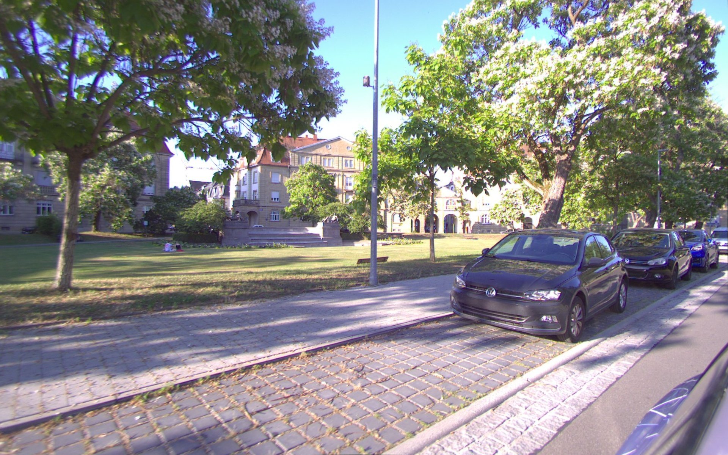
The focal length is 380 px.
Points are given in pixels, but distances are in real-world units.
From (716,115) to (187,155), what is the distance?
47884 mm

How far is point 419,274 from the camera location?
9881 mm

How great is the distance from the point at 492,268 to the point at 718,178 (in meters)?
44.3

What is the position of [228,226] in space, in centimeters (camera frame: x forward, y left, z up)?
(4695, 1632, -38)

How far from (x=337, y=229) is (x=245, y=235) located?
1453cm

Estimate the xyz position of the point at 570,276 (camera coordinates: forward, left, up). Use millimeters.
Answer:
(4907, -2752, -676)

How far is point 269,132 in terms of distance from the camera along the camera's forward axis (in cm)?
666

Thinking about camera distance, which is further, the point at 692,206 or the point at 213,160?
the point at 692,206

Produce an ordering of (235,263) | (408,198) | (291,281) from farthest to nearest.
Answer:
(235,263)
(408,198)
(291,281)

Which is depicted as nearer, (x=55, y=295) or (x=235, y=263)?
(x=55, y=295)

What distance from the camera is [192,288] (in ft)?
22.4

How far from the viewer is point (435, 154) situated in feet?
33.9

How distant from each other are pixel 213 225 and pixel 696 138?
165 ft

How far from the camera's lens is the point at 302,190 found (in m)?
65.1

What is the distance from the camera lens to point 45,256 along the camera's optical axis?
23705mm

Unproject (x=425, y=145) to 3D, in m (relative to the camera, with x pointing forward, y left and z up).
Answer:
(10.63, -1.88, 2.12)

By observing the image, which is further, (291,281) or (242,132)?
(291,281)

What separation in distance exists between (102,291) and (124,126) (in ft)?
8.89

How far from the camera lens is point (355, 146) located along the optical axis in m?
12.7

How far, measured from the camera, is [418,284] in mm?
8555

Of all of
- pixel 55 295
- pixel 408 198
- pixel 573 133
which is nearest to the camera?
pixel 55 295

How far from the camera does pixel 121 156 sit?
5115 cm

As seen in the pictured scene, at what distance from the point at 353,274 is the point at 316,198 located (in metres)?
55.7
